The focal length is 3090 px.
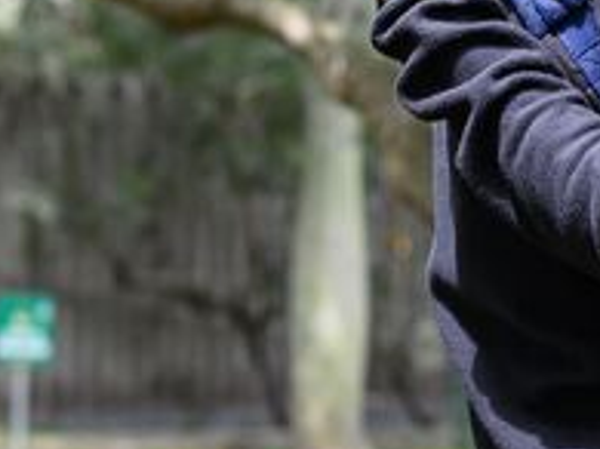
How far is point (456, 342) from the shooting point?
2634mm

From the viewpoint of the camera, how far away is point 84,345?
25.6 meters

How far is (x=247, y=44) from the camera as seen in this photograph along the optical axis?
24.8m

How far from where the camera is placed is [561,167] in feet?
7.80

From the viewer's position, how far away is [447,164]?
2595mm

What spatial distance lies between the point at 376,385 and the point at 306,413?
9.90 ft

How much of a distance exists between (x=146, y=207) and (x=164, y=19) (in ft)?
43.1

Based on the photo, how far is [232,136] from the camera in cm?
2505

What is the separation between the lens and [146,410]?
2570 centimetres

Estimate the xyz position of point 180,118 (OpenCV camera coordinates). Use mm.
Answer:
(-984, -872, 25583)

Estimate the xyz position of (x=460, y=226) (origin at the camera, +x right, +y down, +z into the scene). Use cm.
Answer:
(13, 0, 258)

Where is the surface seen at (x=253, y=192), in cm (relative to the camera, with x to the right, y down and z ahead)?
(-38, -27, 2553)

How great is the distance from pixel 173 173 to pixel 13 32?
2.20 meters

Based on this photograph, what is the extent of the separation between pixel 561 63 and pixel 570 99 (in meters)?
0.06

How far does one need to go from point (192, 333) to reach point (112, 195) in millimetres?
1329

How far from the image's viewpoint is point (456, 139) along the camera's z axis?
2505 mm

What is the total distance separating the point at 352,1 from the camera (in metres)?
19.0
